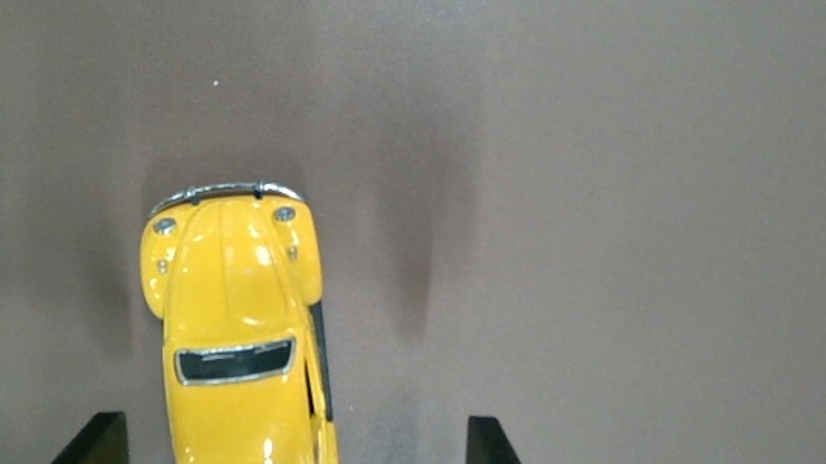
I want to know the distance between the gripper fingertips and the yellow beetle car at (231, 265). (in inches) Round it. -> Something like 2in.
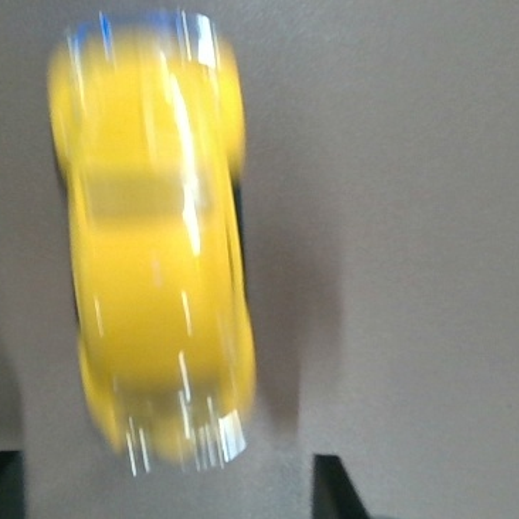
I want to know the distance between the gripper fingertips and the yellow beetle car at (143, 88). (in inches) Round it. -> Something like 4in.
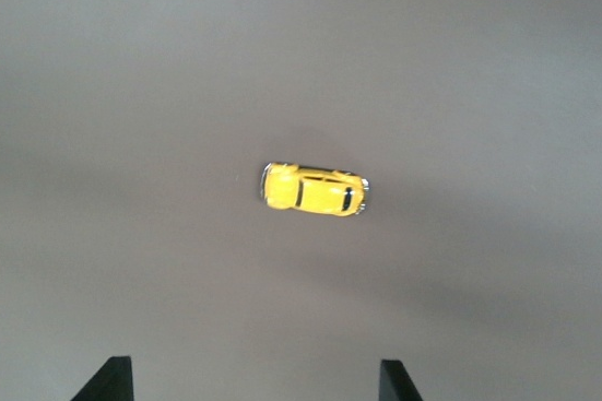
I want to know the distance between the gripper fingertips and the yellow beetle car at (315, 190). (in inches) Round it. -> Something like 11in.
